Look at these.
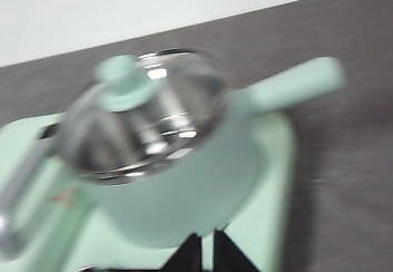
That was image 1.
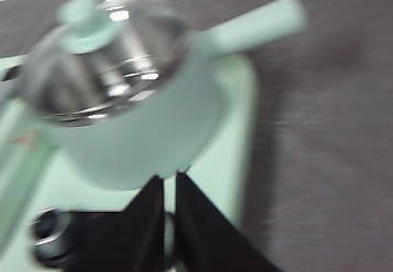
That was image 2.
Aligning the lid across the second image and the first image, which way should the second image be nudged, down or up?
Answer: down
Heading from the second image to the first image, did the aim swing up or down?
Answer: up
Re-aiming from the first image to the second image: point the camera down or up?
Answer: down
